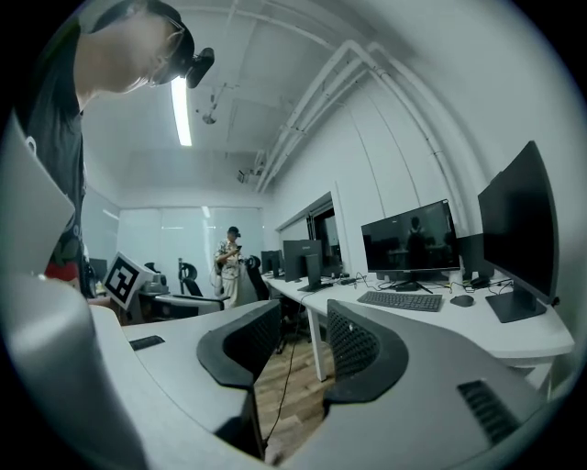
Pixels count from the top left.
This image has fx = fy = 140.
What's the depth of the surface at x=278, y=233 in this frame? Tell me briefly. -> I'd estimate 11.5 ft.
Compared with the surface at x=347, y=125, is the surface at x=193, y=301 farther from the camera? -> No
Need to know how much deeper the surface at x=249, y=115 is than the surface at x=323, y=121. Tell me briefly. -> Around 1.2 ft, I think.
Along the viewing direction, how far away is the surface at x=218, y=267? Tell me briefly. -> About 6.9 ft.
